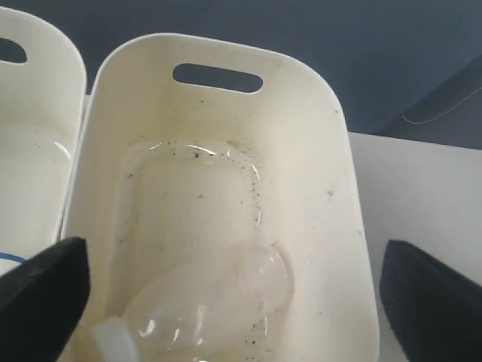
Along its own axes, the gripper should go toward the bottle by 3.9 centimetres to the left and 15.9 centimetres down.
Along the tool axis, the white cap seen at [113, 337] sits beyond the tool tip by 11.3 centimetres.
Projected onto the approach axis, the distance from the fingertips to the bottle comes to 15.8 centimetres.
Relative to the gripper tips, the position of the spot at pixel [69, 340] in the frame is lower.
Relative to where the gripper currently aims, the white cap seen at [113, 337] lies 9.1 centimetres to the left and 14.2 centimetres down.
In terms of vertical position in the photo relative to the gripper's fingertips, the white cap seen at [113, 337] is further down.
